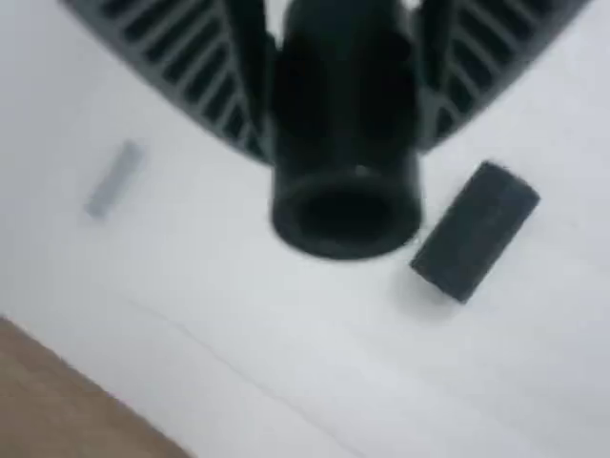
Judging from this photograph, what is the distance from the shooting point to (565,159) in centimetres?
26.2

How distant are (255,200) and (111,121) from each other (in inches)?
3.69

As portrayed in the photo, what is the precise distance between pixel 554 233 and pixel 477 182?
7.7cm

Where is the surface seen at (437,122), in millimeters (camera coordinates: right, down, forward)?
(28, -20, 87)

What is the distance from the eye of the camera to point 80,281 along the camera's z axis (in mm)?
252

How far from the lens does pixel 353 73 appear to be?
82mm

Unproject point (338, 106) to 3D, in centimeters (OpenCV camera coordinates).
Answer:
(0.7, -2.2, 8.2)

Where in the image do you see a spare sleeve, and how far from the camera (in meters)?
(475,232), 0.223 meters

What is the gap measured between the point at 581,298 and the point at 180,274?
24.4 centimetres

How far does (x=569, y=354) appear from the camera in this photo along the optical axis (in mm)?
269

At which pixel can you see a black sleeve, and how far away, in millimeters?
(345, 115), 81 millimeters

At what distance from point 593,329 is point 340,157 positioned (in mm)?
269

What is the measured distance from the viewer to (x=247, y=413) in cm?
26.1

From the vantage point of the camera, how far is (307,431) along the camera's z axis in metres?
0.263

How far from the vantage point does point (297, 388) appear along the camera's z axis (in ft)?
0.859

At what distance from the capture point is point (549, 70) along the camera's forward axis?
260 mm
